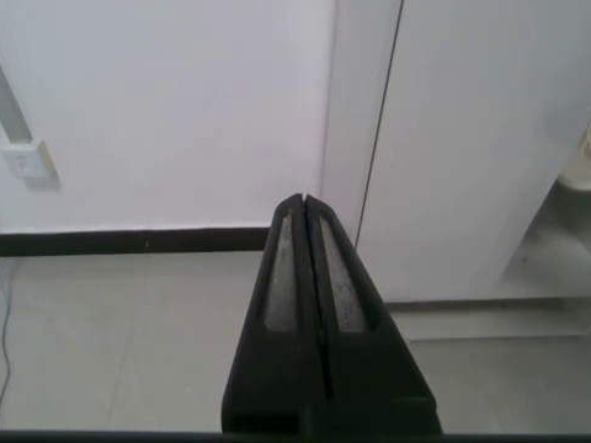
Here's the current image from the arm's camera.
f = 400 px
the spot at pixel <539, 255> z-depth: 72.1 cm
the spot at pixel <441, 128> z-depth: 42.4 cm
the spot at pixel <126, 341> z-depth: 68.9 cm
